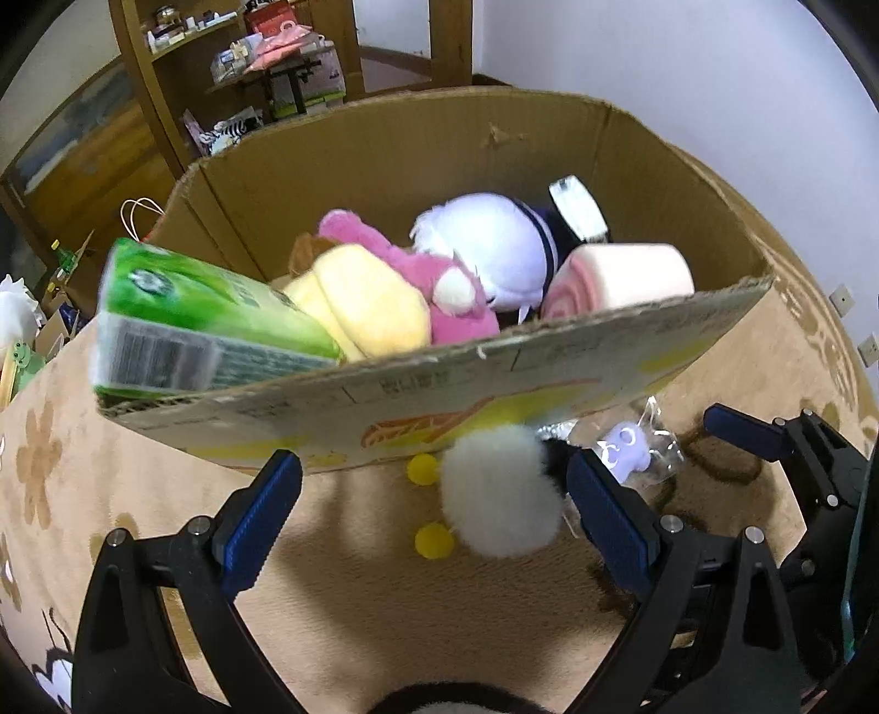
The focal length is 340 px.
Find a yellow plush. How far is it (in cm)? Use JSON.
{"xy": [371, 311], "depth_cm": 10.3}
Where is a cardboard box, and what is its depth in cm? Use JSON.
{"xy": [391, 157], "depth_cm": 15.9}
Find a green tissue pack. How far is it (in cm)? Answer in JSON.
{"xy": [181, 323], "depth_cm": 6.0}
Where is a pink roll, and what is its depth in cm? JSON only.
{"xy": [602, 276], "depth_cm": 11.0}
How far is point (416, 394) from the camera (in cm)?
8.3
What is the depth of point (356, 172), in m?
0.162
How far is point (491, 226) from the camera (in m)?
0.145
